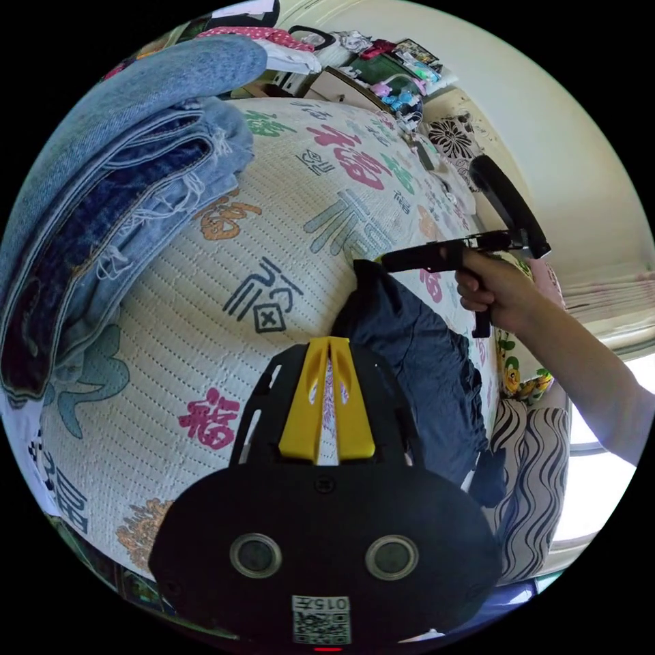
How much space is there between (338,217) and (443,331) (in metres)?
0.286

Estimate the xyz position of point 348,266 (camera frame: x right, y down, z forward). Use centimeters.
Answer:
(2.4, -8.8, 24.1)

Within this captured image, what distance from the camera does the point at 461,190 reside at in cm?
77.5

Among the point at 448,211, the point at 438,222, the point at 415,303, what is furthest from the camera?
the point at 448,211

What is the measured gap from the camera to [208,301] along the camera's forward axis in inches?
5.66

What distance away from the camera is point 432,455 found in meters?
0.304

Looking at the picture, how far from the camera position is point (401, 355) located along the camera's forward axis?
26.6 centimetres

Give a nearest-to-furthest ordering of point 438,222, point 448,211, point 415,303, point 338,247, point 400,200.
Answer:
point 338,247, point 415,303, point 400,200, point 438,222, point 448,211

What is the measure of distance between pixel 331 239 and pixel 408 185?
18.11 inches

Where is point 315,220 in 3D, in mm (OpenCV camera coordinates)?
(-19, -146, 220)

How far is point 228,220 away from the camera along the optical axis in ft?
0.515

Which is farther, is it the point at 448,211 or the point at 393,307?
the point at 448,211

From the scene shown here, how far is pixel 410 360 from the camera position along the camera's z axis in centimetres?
27.9

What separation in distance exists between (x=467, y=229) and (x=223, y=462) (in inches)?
52.15

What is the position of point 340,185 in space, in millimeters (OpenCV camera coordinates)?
(18, -246, 261)

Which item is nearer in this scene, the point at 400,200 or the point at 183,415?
the point at 183,415

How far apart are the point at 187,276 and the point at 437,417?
16.91 inches

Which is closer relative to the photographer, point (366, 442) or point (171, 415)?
point (366, 442)

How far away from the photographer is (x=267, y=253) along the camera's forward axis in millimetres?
177

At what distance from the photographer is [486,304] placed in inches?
7.23

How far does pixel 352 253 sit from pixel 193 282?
0.197 metres

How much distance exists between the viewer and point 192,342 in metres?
0.134

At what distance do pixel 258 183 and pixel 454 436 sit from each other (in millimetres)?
596
